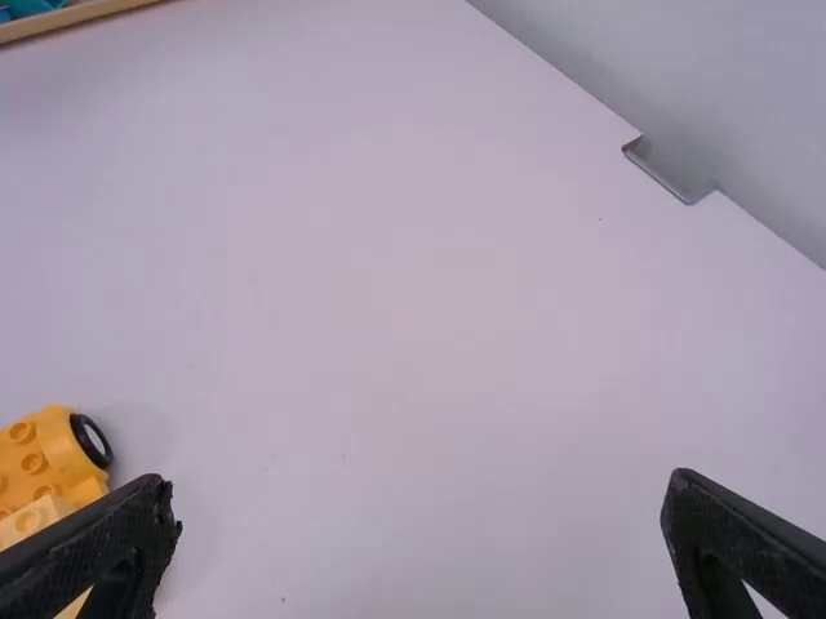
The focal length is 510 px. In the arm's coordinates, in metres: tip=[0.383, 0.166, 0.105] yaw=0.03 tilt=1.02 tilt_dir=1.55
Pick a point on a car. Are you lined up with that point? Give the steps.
Car: at (50, 454)
Where the gripper would land if it went straight down: (395, 574)
Offset right in the image ≈ -0.141 m
Offset up in the image ≈ 0.039 m
Image right, in the arm's axes = (cos(yaw), sin(yaw)) = (cos(0.03), sin(0.03)) = (1.000, 0.030)
Image up, in the arm's axes = (-sin(yaw), cos(yaw)) = (-0.030, 1.000)
Move = offset right × image right + offset up × image up = -0.141 × (1.000, 0.030) + 0.039 × (-0.030, 1.000) = (-0.142, 0.035) m
New position = tip + move = (0.383, 0.166) + (-0.142, 0.035) = (0.241, 0.201) m
Distance to move = √((-0.142)² + 0.035²) = 0.146 m
Lined up (within 0.02 m)? 0.146 ≥ 0.02, so no
